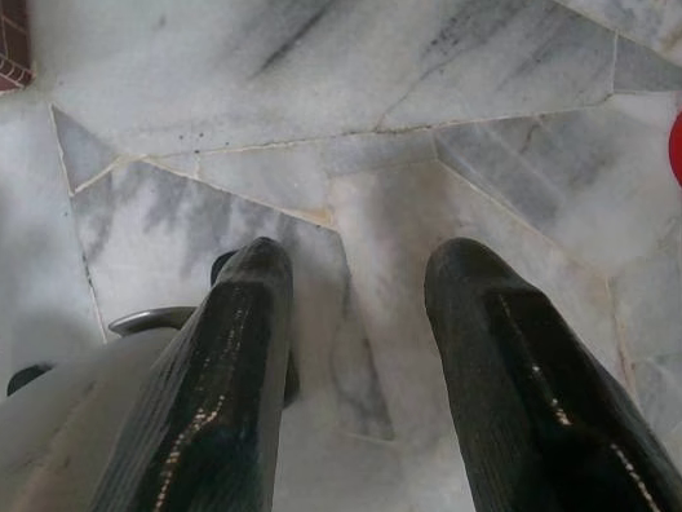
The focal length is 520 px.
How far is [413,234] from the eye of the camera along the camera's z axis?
67.1 cm

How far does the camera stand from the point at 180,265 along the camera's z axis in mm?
648

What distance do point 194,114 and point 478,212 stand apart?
1.261ft

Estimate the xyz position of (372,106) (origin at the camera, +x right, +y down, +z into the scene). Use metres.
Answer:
(0.040, -0.191, 0.662)

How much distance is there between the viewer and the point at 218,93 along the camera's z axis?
2.120ft

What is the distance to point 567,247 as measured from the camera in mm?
691

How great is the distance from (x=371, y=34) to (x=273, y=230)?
11.12 inches

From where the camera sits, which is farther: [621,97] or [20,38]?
[621,97]

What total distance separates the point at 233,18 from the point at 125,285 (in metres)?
0.36

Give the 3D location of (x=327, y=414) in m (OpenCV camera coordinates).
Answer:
(-0.018, 0.200, 0.670)

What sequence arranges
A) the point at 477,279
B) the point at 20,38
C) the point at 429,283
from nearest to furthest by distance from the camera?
1. the point at 477,279
2. the point at 429,283
3. the point at 20,38

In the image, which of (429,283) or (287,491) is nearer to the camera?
(429,283)

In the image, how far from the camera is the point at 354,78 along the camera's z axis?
0.66 metres

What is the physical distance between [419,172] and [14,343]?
55.4cm

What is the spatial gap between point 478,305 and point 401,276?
60.0cm

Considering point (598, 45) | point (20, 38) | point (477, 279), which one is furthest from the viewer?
point (598, 45)

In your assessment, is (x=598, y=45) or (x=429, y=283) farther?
(x=598, y=45)

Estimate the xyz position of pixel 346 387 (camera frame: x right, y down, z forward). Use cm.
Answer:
(0.7, 16.5, 67.0)

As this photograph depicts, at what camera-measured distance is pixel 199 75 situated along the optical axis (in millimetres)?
644

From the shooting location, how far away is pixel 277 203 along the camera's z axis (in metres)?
0.66

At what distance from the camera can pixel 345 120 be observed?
0.66 metres

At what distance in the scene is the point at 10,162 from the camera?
0.63m

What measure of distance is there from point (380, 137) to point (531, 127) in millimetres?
198
